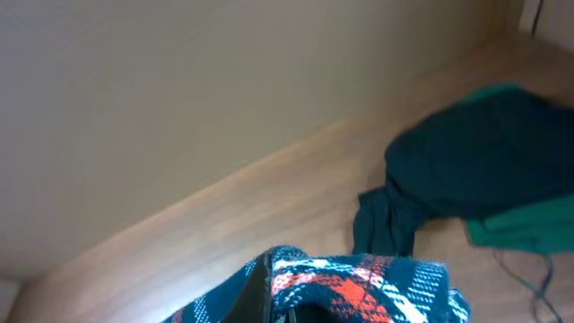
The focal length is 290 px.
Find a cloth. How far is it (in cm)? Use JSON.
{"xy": [481, 161], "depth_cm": 44.7}
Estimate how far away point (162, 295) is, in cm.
65.5
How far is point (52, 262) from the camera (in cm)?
87.6
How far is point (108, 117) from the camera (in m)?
0.571
